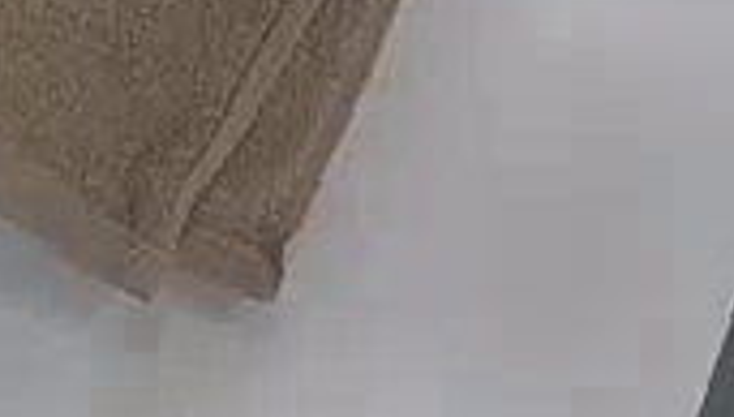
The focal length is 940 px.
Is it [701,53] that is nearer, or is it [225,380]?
[225,380]

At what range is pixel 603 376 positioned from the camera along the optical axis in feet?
1.122

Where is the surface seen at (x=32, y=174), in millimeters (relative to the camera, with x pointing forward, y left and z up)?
(252, 92, 9)

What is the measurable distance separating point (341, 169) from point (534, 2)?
0.096 m

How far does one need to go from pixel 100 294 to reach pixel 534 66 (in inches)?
6.59

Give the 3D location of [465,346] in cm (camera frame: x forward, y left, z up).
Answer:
(31.7, -3.3, -4.6)

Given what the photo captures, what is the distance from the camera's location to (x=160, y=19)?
0.269 meters

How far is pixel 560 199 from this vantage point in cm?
33.5

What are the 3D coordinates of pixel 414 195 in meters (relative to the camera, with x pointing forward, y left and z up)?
(0.309, -0.015, 0.004)

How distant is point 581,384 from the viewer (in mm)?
338

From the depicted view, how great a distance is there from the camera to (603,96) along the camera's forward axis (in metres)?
0.343

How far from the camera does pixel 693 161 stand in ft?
1.184

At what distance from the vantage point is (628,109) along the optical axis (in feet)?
1.143

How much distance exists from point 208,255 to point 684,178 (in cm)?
18.9

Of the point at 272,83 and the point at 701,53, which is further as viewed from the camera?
the point at 701,53

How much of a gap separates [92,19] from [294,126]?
68mm

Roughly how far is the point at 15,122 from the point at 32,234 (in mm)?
31

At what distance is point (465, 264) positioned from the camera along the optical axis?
317 mm

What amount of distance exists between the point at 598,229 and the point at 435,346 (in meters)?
0.077

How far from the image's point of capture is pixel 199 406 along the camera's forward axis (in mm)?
277
